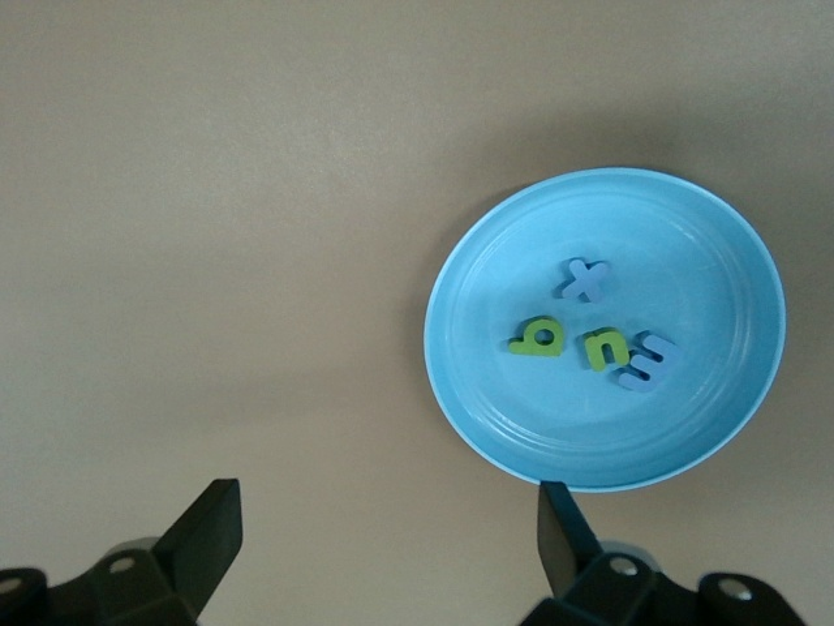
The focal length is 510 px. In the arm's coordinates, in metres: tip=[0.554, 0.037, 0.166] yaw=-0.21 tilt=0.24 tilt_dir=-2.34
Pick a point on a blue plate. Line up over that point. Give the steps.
Blue plate: at (691, 281)
Going straight down, the gripper lands at: (435, 349)
Error right in the image: about 0.150 m
Error up in the image: about 0.040 m
Image right, in the arm's axes = (cos(yaw), sin(yaw)) = (cos(-0.21), sin(-0.21)) = (0.978, -0.208)
Image up, in the arm's axes = (-sin(yaw), cos(yaw)) = (0.208, 0.978)
Move = error right * image right + error up * image up = 0.150 * (0.978, -0.208) + 0.040 * (0.208, 0.978) = (0.155, 0.008) m
Goal = tip + move = (0.554, 0.037) + (0.155, 0.008) = (0.709, 0.045) m
Length of the move = sqrt(0.155^2 + 0.008^2) = 0.155 m
Already lined up (within 0.02 m)? 0.155 >= 0.02, so no
